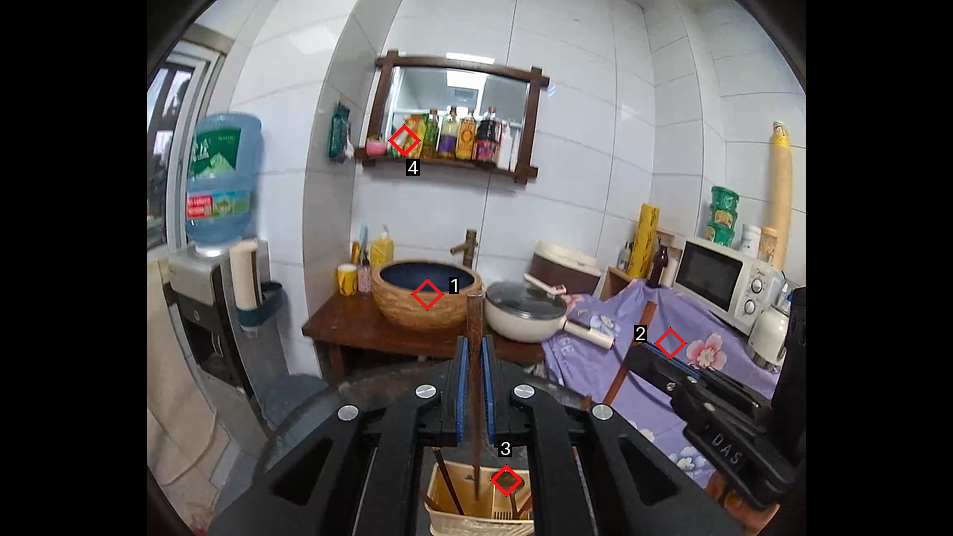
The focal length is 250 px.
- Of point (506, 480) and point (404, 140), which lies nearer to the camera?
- Point (506, 480)
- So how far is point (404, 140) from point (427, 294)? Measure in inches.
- 24.9 inches
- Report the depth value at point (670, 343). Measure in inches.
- 27.3 inches
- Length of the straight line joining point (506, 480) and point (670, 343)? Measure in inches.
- 32.3 inches
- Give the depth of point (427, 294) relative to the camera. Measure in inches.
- 28.3 inches
